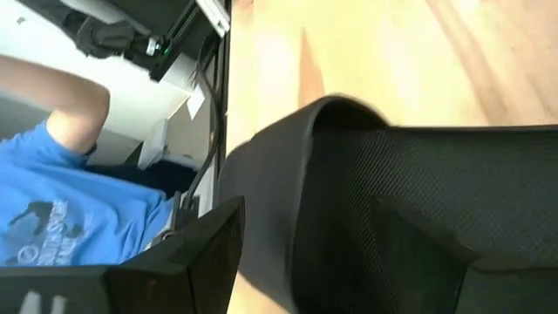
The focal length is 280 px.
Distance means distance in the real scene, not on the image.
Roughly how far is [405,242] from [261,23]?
1.037ft

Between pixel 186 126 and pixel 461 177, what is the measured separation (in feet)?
9.892

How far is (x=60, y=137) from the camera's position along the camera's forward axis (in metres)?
0.690

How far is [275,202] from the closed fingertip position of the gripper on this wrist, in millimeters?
22

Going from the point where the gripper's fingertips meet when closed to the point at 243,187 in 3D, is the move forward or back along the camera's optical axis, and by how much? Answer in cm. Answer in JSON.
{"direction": "forward", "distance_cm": 5.8}

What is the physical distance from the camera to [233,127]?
305 mm

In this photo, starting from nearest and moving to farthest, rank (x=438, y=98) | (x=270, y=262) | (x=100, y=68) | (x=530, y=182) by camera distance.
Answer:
1. (x=530, y=182)
2. (x=270, y=262)
3. (x=438, y=98)
4. (x=100, y=68)

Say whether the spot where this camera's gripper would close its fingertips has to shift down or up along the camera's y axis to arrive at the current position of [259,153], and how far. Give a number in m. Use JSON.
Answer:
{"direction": "up", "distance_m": 0.021}

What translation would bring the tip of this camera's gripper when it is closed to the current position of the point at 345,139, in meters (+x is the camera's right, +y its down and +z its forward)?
(0.019, -0.027, 0.024)

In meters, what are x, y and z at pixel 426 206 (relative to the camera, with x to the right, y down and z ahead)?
(0.054, 0.018, 0.105)

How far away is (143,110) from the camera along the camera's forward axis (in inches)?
126.63

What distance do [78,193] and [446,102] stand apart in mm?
854

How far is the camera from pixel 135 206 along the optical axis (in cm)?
78.0

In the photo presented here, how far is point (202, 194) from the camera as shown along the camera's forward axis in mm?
279

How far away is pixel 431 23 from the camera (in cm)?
16.5

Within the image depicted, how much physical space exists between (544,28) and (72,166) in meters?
0.934

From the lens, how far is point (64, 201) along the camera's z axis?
701 mm

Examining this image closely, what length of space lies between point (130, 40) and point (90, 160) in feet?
1.455

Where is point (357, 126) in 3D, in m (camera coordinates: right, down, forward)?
(0.036, -0.016, 0.139)

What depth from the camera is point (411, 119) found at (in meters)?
0.156

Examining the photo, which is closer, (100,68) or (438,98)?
(438,98)

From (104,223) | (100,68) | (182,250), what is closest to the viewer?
(182,250)

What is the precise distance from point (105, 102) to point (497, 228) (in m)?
0.827

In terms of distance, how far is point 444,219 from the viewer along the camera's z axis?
100 mm

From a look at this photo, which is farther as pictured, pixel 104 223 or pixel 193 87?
pixel 193 87

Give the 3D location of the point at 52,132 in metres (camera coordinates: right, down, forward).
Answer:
(-0.563, -0.063, 0.681)

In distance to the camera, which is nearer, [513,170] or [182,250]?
[182,250]
